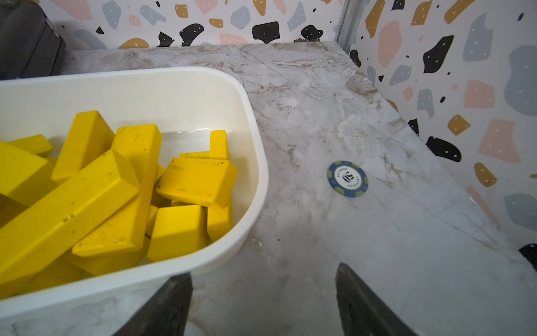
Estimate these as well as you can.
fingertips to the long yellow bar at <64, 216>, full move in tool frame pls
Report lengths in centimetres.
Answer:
10.0 cm left, then 2.6 cm up, then 1.0 cm forward
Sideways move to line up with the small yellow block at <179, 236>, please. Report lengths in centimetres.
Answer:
5.5 cm left
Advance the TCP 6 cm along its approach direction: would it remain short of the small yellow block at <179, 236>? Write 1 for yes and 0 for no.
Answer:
0
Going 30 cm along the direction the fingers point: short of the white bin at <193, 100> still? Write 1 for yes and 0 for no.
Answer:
0
